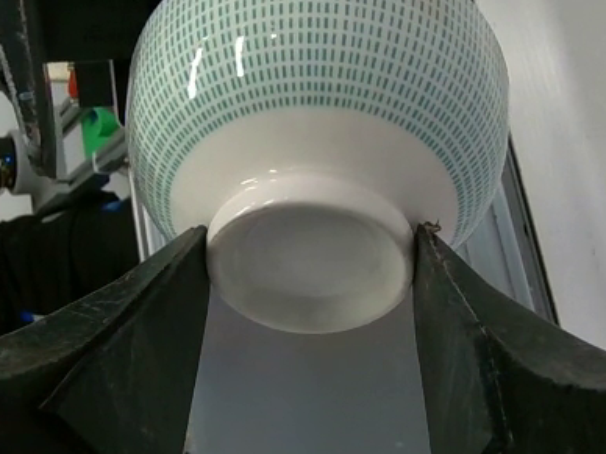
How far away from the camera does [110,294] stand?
0.346ft

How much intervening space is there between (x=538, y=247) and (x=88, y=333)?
13.81 inches

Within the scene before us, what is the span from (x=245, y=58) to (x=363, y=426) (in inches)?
17.69

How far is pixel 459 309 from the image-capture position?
0.10 meters

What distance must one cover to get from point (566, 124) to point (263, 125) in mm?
286

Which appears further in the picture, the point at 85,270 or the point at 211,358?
the point at 85,270

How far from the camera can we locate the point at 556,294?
1.241 ft

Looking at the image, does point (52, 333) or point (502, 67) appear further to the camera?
point (502, 67)

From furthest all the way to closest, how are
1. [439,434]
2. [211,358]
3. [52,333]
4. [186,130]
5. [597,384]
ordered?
1. [211,358]
2. [186,130]
3. [439,434]
4. [52,333]
5. [597,384]

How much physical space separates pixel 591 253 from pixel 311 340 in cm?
28.4

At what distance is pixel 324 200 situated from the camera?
0.13m

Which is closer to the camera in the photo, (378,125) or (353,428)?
(378,125)

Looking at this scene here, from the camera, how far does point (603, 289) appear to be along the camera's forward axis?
354 millimetres

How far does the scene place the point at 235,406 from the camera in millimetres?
689

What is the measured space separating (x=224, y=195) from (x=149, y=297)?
4.3 cm

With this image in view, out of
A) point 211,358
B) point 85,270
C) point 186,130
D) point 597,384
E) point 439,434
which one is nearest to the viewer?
point 597,384

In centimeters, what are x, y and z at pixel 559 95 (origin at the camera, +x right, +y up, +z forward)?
(15.7, 8.0, 36.3)

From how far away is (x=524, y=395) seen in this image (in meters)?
0.07

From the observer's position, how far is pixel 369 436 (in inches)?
20.58

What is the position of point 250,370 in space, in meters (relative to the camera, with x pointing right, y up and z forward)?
(-0.054, -0.148, 0.661)

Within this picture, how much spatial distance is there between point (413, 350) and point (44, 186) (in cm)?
77.1

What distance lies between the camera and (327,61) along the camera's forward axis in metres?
0.13

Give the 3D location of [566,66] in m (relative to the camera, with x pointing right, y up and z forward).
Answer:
(0.160, 0.097, 0.358)
